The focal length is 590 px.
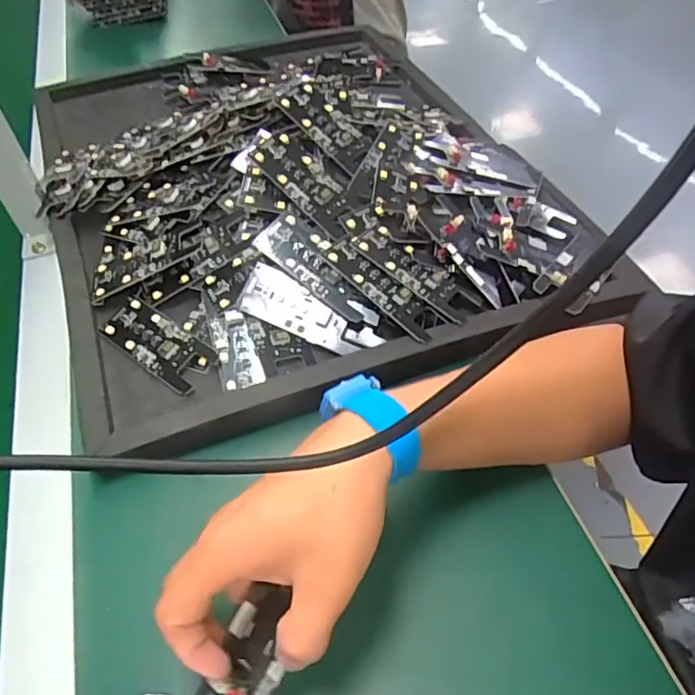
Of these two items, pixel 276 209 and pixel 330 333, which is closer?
pixel 330 333

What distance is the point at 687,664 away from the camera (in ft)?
1.20

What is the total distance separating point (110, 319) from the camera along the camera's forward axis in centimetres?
45.1

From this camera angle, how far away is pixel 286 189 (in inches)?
18.21

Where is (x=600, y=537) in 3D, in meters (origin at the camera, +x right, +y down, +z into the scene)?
(0.457, 0.343, 1.042)

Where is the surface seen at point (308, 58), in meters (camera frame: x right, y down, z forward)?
(-0.047, -0.348, 0.733)

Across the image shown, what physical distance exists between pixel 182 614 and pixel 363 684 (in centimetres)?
10.7

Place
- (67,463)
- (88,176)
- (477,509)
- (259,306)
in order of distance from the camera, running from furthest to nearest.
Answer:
1. (88,176)
2. (259,306)
3. (477,509)
4. (67,463)

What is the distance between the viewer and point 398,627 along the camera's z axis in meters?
0.31

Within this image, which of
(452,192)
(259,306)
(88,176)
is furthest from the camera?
(88,176)

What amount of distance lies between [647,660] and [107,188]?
0.53m

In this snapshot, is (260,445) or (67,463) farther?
(260,445)

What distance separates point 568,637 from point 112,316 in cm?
37.9

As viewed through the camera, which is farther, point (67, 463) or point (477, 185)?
point (477, 185)

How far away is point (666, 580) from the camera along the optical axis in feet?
1.35

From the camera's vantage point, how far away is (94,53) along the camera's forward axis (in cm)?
81.3

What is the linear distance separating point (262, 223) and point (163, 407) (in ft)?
0.55

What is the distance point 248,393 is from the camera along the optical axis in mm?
391

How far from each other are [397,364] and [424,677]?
0.638 ft

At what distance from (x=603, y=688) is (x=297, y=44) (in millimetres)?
746

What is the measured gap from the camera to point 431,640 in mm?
310

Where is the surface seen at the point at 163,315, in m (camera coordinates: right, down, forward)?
(-0.141, -0.024, 0.449)

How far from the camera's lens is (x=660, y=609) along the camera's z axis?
1.319ft
